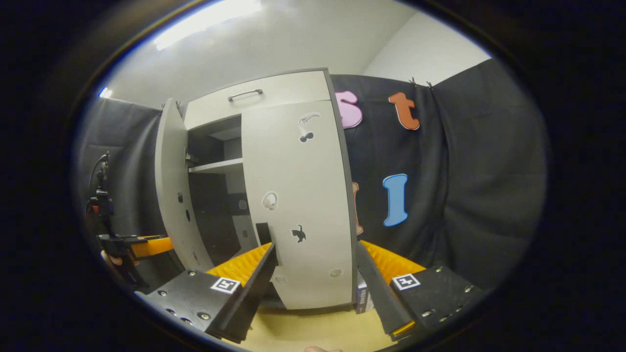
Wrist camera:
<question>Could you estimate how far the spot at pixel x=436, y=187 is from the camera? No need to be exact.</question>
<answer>~73 cm</answer>
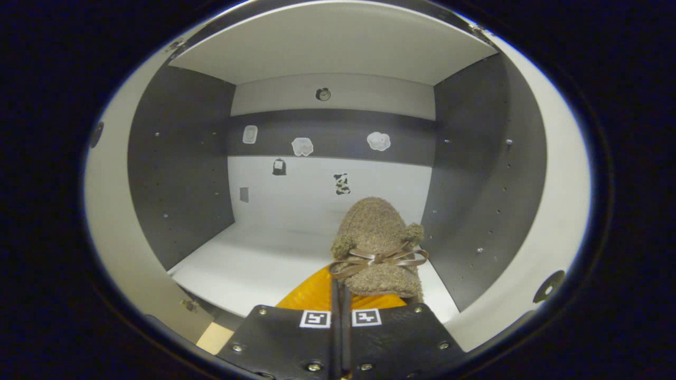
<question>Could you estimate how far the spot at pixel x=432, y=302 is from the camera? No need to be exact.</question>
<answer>~19 cm</answer>
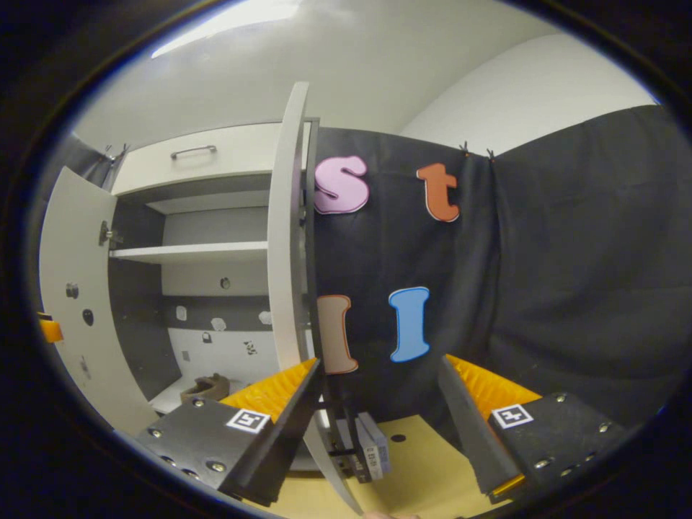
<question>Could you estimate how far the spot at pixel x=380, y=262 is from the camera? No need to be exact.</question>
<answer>~75 cm</answer>
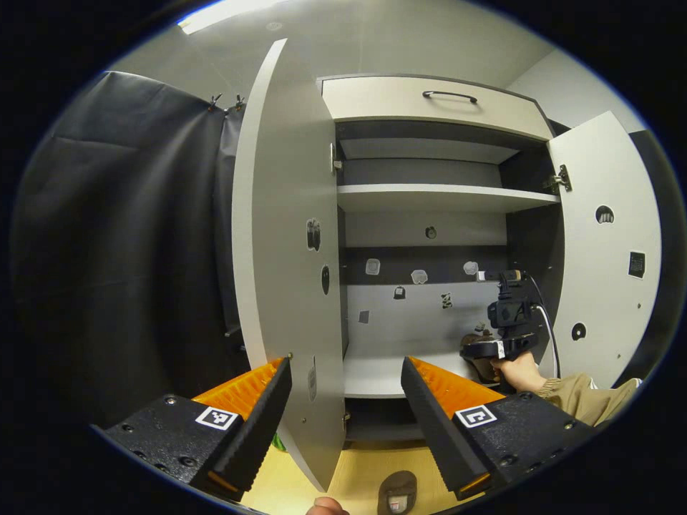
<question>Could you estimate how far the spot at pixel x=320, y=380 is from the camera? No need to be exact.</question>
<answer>~24 cm</answer>
